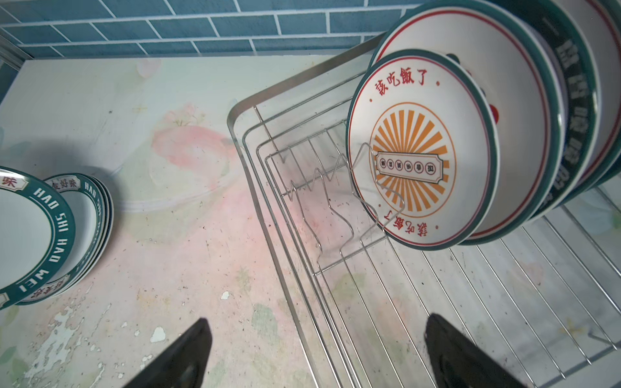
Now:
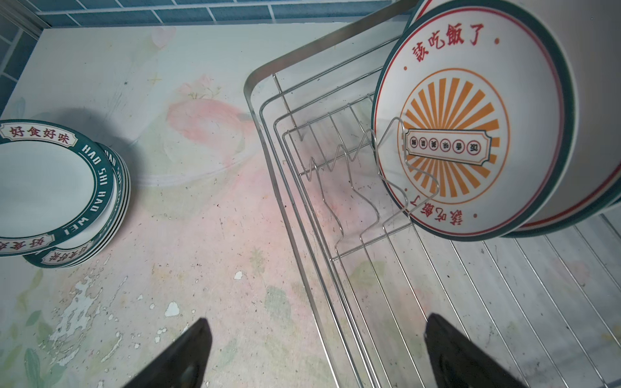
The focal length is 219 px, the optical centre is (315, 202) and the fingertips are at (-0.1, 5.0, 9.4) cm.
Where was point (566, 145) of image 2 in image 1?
[494, 167]
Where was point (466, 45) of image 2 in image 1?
[416, 85]
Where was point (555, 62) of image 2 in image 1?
[479, 102]
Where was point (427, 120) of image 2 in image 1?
[392, 144]
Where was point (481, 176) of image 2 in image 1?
[438, 193]
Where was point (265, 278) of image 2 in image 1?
[251, 296]
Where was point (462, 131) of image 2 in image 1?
[420, 155]
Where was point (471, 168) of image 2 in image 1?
[430, 186]
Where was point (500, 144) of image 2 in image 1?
[449, 165]
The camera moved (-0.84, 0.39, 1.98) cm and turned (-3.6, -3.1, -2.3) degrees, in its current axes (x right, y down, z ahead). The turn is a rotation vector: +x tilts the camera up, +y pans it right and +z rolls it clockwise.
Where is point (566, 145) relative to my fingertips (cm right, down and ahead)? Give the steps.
Same point in image 1: (494, 167)
Lens distortion: small
Without the rotation = (494, 167) rotated by (3.6, 3.1, 2.3) degrees = (519, 159)
Disparity in x = 519 - 566 = -47 px
Pixels from centre = 519 - 315 = 204 px
Depth = (focal length · move right - pixels from centre · move ahead) / disparity = (219 · (-0.84) - 204 · 1.98) / (-47) = (-183.96 - 403.92) / (-47) = -587.88 / (-47) = 12.5 cm
Right of the camera = (x - centre x) · depth / focal length = (566 - 315) · 12.5 / 219 = 14.3 cm
Down from the camera = (y - centre y) · depth / focal length = (145 - 202) · 12.5 / 219 = -3.3 cm
From the fingertips = (right, down, depth) - fingertips = (14.3, -3.3, 12.5) - (-0.1, 5.0, 9.4) = (14.4, -8.3, 3.1) cm
Would closing now pinch that exact spot? no
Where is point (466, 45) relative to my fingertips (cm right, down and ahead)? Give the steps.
Same point in image 1: (416, 85)
Lens distortion: small
Without the rotation = (416, 85) rotated by (3.6, 3.1, 2.3) degrees = (440, 68)
Disparity in x = 440 - 466 = -26 px
Pixels from centre = 440 - 315 = 125 px
Depth = (focal length · move right - pixels from centre · move ahead) / disparity = (219 · (-0.84) - 125 · 1.98) / (-26) = (-183.96 - 247.5) / (-26) = -431.46 / (-26) = 16.6 cm
Right of the camera ≈ 11.5 cm
Down from the camera ≈ -11.2 cm
From the fingertips = (right, down, depth) - fingertips = (11.5, -11.2, 16.6) - (-0.1, 5.0, 9.4) = (11.6, -16.2, 7.2) cm
Would closing now pinch that exact spot? no
